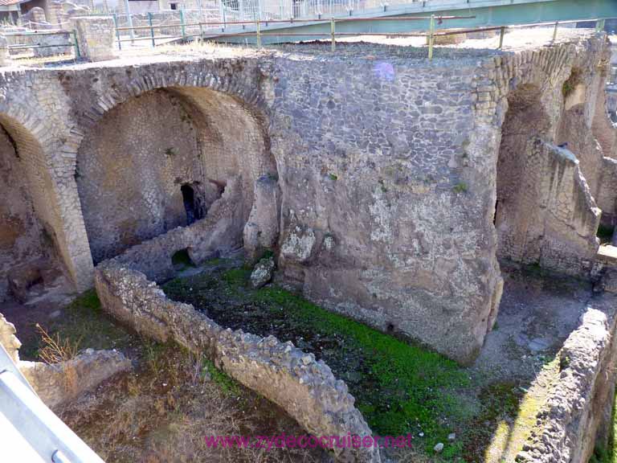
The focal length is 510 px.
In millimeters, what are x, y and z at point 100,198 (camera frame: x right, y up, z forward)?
(-4616, 723, 11320)

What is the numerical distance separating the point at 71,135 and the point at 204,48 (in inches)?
164

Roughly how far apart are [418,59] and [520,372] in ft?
17.7

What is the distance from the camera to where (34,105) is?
29.1 ft

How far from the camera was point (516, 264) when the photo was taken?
11.0 metres

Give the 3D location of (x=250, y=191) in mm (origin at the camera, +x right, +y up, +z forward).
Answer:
(-1370, 935, 11977)

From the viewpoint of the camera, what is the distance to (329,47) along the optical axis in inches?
460

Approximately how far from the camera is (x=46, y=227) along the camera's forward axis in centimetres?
1103

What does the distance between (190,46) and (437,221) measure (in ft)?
26.4

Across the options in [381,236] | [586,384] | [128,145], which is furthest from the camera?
[128,145]

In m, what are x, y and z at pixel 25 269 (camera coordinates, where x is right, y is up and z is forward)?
(-6.14, -0.83, 11.04)

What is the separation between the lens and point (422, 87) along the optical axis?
313 inches

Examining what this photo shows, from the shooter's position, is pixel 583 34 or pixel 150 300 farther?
pixel 583 34

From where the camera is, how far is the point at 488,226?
816cm

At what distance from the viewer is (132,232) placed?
12.1 meters

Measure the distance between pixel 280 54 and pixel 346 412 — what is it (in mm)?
7283

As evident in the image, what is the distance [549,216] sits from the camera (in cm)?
1041

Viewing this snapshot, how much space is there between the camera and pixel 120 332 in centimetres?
924

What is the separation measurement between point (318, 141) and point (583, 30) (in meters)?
9.24

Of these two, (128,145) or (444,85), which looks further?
(128,145)

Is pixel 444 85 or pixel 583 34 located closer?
pixel 444 85

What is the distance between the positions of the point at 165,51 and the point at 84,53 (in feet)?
6.72

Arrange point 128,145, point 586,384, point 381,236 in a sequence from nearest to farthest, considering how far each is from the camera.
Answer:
point 586,384
point 381,236
point 128,145
